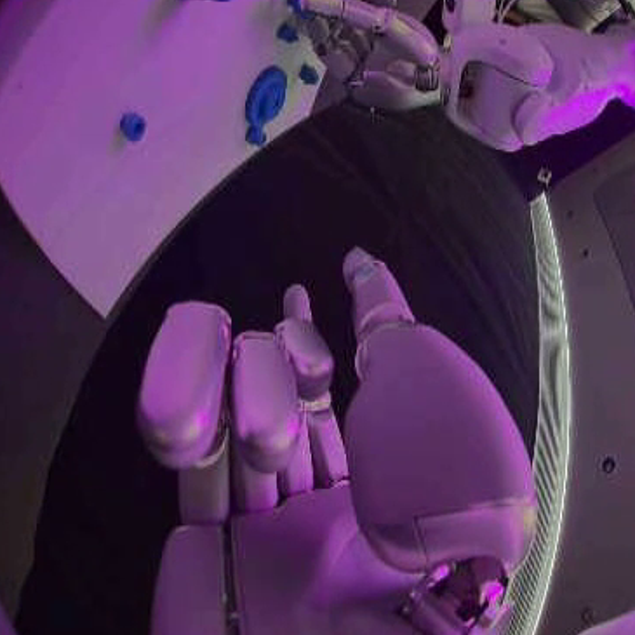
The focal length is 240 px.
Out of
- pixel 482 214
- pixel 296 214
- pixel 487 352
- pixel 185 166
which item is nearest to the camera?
pixel 185 166

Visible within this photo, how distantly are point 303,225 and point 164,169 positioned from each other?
0.532m

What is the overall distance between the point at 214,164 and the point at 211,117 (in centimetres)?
5.8

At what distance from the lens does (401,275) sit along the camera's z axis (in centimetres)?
78.9

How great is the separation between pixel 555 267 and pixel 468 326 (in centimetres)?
160.0

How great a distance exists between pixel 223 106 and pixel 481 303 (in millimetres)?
1147

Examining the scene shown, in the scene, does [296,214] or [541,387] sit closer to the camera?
[296,214]

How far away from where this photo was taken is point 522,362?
0.971 meters

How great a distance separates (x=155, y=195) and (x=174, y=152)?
0.036 metres

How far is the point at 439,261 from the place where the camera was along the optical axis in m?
0.894

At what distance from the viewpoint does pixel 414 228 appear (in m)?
0.890

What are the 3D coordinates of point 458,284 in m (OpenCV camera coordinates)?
(0.611, -0.130, 0.905)

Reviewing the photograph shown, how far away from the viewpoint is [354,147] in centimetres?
89.1

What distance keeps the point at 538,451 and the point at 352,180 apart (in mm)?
1493

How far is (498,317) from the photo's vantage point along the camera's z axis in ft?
3.185

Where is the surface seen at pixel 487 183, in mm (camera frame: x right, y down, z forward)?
(1282, -885, 1418)

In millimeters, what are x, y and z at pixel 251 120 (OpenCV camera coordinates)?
(-80, -181, 236)

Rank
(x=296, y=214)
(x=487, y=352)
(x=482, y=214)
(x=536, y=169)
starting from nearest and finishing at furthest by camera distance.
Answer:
(x=296, y=214) → (x=487, y=352) → (x=482, y=214) → (x=536, y=169)

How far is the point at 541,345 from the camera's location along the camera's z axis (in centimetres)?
110.3

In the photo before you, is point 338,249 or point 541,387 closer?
point 338,249

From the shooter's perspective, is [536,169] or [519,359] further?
[536,169]

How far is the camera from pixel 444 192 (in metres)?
1.076

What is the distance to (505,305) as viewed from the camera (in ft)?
3.387
